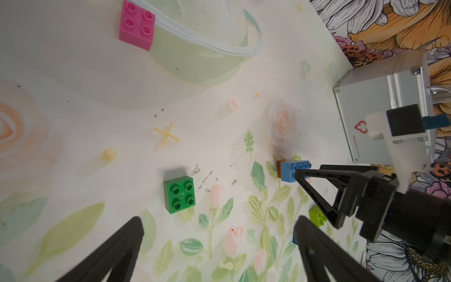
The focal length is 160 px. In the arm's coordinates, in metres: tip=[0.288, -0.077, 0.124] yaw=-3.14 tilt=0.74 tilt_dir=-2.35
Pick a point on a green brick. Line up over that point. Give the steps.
Green brick: pixel (180, 194)
Where the gripper would land: (173, 186)
Gap right in the picture ≈ 0.008 m
Gap up in the picture ≈ -0.010 m
Picture right, in the arm's axes = (cos(yaw), sin(yaw)) = (cos(-3.14), sin(-3.14)) = (-1.000, -0.002)
Picture up, in the arm's axes = (-sin(yaw), cos(yaw)) = (0.002, -1.000)
Move = gap right * picture right + gap up * picture up = 0.008 * (-1.000, -0.002) + (-0.010) * (0.002, -1.000) = (-0.008, 0.010) m
New position = tip + move = (0.288, -0.077) + (-0.008, 0.010) = (0.280, -0.067) m
Distance to move = sqrt((-0.008)^2 + 0.010^2) = 0.013 m
Lined up to begin with (within 0.02 m)? 0.013 < 0.02, so yes
